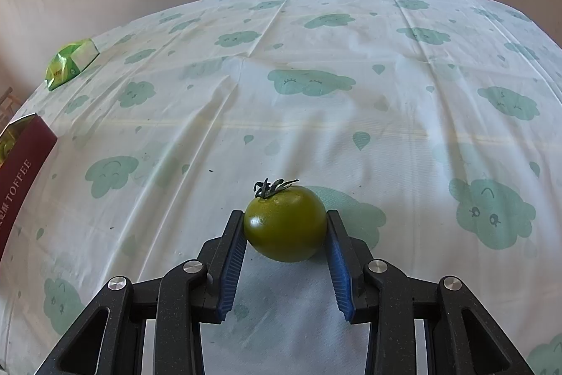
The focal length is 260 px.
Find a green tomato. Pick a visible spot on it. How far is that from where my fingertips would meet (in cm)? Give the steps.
Where the fingertips would meet: at (285, 222), depth: about 12.9 cm
Green tomato: at (285, 225), depth: about 9.9 cm
Ahead = object depth - fingertip depth = 9.9 - 12.9 = -3.0 cm
Right of the fingertips: about 0.0 cm
Down from the fingertips: about -0.7 cm
Straight-line distance = sqrt(ahead^2 + right^2 + down^2) = sqrt((-3.0)^2 + 0.0^2 + (-0.7)^2) = 3.1 cm
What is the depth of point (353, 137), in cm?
16.3
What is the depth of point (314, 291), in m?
0.107
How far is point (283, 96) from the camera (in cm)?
20.3
